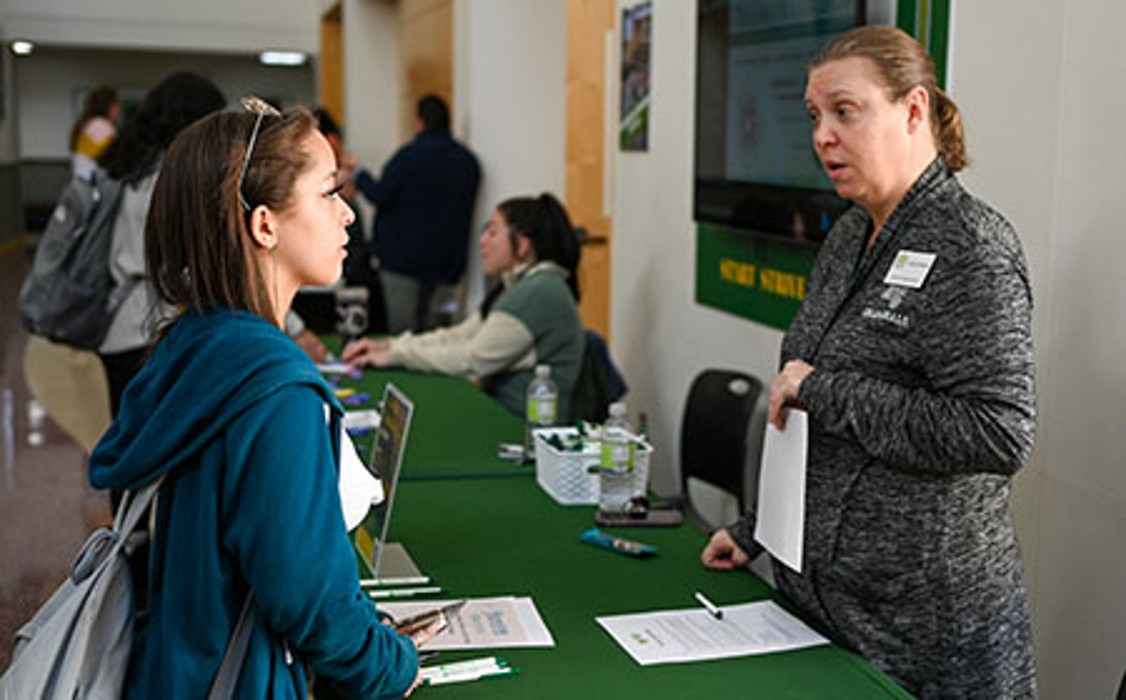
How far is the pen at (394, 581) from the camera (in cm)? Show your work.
Edge pixels: (359, 583), (430, 580)
Real size across the line of sight ~ 11.7 cm
Apparent size = sqrt((430 - 359)**2 + (583 - 580)**2) = 71 px
Focal length ~ 1190 px
Distance from the camera = focal length * real size / apparent size = 1190 * 11.7 / 71 = 196.1 cm
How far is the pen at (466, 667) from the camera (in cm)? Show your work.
Edge pixels: (421, 670), (508, 666)
Real size across the line of sight ~ 11.9 cm
Apparent size = sqrt((508 - 421)**2 + (670 - 666)**2) = 87 px
Distance from the camera = focal length * real size / apparent size = 1190 * 11.9 / 87 = 162.8 cm
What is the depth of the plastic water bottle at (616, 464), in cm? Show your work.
Edge pixels: (620, 402), (614, 512)
Real size across the line of sight ~ 22.2 cm
Apparent size = sqrt((620 - 614)**2 + (512 - 402)**2) = 110 px
Distance from the camera = focal length * real size / apparent size = 1190 * 22.2 / 110 = 240.2 cm
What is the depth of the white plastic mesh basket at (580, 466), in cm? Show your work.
Edge pixels: (534, 466), (649, 466)
Real size across the line of sight ~ 23.9 cm
Apparent size = 649 - 534 = 115 px
Distance from the camera = focal length * real size / apparent size = 1190 * 23.9 / 115 = 247.3 cm
